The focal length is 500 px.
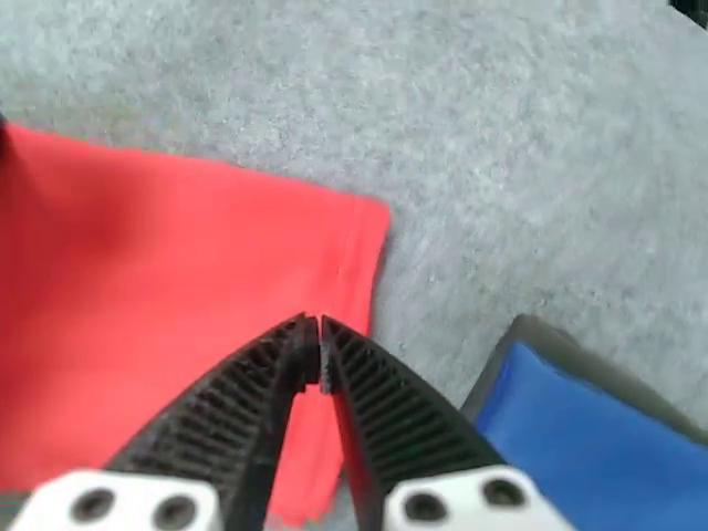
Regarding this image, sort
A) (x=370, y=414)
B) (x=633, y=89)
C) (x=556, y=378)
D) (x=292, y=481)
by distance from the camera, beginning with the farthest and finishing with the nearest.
(x=633, y=89) > (x=292, y=481) > (x=556, y=378) > (x=370, y=414)

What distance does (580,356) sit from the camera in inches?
8.06

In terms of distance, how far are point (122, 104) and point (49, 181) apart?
4.6 cm

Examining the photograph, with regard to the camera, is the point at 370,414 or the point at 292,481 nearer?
the point at 370,414

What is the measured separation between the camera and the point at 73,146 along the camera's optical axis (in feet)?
0.717

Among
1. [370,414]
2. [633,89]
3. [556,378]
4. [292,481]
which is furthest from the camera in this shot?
[633,89]

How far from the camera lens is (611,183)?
25.5 cm

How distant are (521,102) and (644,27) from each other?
7.9 centimetres

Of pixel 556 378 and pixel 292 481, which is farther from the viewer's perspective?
pixel 292 481

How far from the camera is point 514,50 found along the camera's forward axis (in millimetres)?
249

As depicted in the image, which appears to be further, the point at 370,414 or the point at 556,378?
the point at 556,378

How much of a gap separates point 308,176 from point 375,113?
45mm

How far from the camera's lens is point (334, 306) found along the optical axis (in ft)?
0.768

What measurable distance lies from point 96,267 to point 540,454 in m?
0.200

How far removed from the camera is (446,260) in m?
0.243

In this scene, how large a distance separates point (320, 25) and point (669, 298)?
22.1cm

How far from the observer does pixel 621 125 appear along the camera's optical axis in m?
0.256

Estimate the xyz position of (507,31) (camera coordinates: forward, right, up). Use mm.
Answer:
(248, 78, 112)

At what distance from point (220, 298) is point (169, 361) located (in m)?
0.035

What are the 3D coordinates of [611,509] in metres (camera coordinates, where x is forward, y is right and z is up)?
(0.190, 0.100, -0.095)

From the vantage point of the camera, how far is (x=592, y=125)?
25.4 centimetres

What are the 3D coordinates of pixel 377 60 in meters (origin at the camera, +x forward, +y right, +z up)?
(0.240, 0.014, 0.095)

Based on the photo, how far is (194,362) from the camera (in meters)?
0.224
